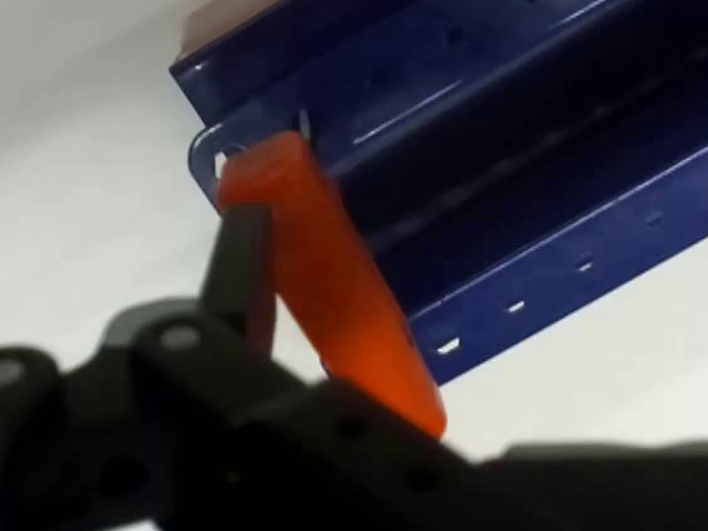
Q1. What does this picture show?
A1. A close-up shows a black gripper with an orange piece at its jaws, in front of a dark blue, shiny object with holes along its edge.

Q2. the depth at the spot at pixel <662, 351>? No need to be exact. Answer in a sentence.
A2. The photo places the spot at pixel <662, 351> at a depth of 14 inches.

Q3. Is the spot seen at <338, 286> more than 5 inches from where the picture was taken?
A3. yes

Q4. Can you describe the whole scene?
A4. A dark blue, glossy object with long ridges and a row of holes runs diagonally across a pale surface. Blurry black gripper parts fill the bottom of the view, and a bright orange piece reaches up from them across the blue object.

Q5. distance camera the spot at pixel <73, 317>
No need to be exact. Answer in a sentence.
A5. The spot at pixel <73, 317> lies at roughly 13 inches from the camera.

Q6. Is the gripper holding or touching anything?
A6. A bright orange, bar-shaped piece is at the gripper's jaws, but it is unclear whether it is a held object or part of the gripper.

